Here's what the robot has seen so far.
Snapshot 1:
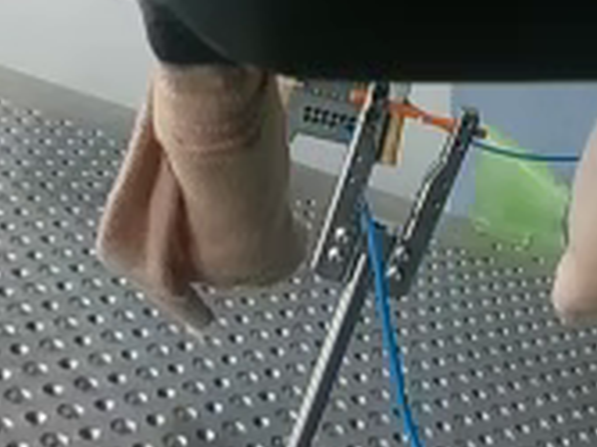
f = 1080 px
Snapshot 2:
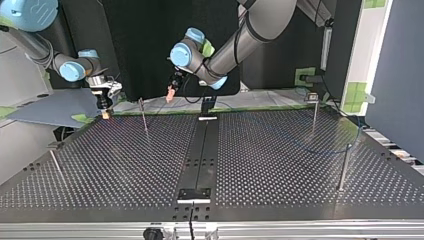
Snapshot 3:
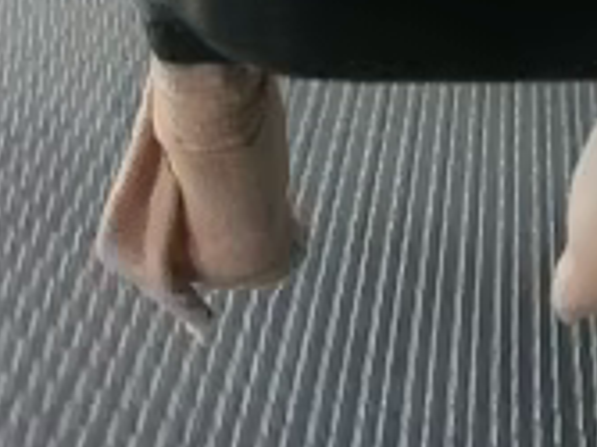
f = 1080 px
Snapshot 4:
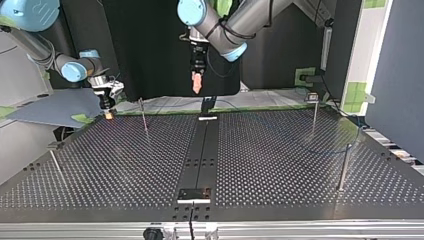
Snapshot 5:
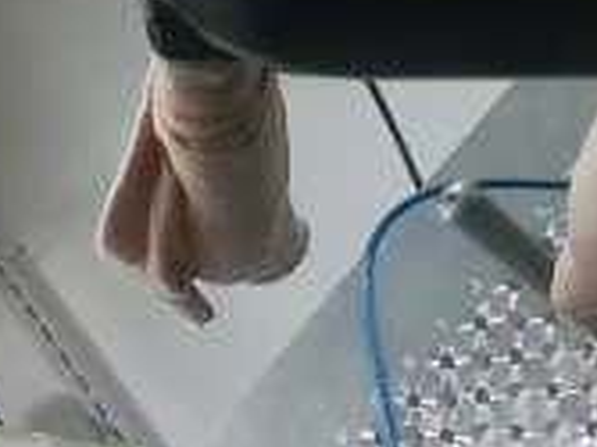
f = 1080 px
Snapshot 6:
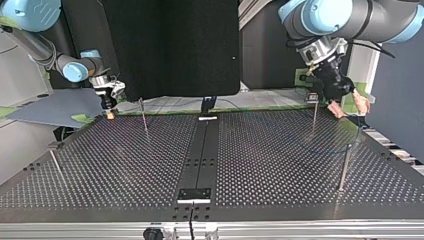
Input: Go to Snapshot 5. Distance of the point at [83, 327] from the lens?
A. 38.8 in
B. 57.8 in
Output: B
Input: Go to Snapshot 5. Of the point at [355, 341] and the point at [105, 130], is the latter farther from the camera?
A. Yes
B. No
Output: A
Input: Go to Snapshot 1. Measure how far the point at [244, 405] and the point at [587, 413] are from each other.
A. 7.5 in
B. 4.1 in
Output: A
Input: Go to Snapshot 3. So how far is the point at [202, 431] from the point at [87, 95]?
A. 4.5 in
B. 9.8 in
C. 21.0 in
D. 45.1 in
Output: B
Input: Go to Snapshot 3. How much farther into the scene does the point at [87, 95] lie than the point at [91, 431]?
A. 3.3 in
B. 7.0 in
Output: B
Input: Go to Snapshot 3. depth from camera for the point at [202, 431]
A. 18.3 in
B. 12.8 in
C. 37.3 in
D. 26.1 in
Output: A
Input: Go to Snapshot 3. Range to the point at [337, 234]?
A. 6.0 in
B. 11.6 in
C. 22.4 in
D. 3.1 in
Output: C
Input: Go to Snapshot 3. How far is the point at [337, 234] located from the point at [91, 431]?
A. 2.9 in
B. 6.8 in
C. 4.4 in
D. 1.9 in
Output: B
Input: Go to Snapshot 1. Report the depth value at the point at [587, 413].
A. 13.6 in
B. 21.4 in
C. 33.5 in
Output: B
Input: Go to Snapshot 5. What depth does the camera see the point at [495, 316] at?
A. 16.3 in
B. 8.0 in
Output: A
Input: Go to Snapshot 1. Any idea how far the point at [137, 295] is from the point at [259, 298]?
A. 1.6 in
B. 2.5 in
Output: B
